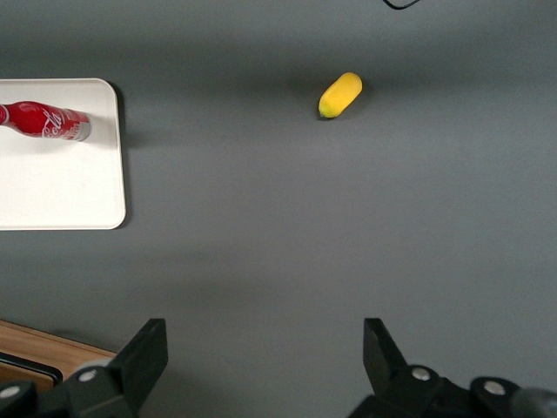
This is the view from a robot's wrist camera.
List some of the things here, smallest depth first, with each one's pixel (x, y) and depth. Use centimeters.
red coca-cola bottle: [32, 118], 47.0 cm
yellow mango: [342, 92], 54.0 cm
white tray: [46, 184], 61.0 cm

